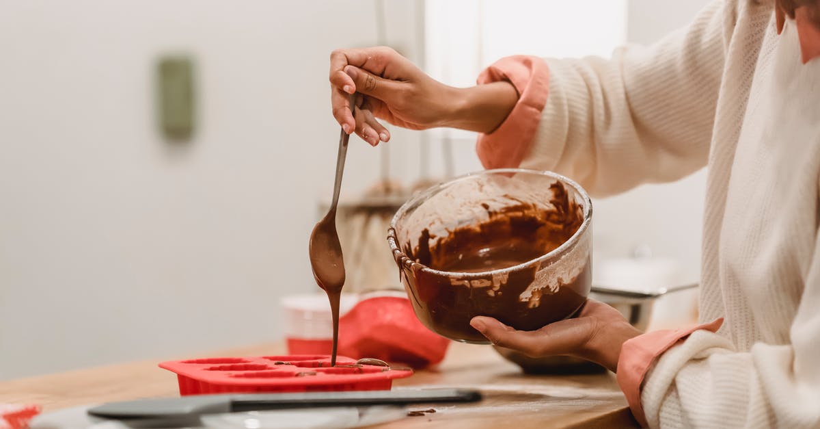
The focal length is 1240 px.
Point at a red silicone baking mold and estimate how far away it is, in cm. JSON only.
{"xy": [279, 375], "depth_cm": 96.7}
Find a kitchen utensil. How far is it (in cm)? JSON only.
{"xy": [275, 401], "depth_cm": 89.5}
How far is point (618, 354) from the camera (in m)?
1.039
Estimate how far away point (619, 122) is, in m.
1.278
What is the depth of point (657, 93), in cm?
125.6
